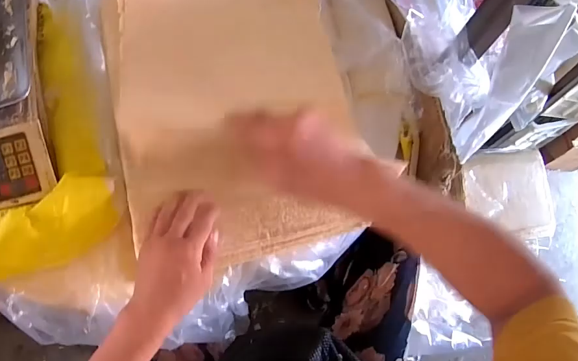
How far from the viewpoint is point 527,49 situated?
1.291ft

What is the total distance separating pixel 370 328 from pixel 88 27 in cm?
58.0

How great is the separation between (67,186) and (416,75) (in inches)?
19.00

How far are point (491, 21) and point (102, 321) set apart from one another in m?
0.622

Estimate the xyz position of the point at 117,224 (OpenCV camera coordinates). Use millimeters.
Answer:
(-195, 53, 426)

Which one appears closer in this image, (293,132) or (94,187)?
(293,132)

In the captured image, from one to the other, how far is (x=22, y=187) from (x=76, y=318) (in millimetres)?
169

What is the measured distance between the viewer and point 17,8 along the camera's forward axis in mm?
390

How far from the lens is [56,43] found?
47.2cm

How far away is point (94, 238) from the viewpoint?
1.340 ft

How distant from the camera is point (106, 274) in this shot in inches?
16.31

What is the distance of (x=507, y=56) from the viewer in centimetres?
40.0

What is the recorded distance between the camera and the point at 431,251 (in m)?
0.309

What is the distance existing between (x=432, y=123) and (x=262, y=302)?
637mm

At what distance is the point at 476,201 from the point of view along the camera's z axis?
770mm

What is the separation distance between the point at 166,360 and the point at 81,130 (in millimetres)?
323

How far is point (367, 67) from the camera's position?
568mm

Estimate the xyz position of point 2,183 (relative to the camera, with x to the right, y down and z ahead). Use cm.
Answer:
(-32.9, 0.6, 37.8)

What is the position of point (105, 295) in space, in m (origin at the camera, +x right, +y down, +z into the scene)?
(-0.208, 0.138, 0.416)
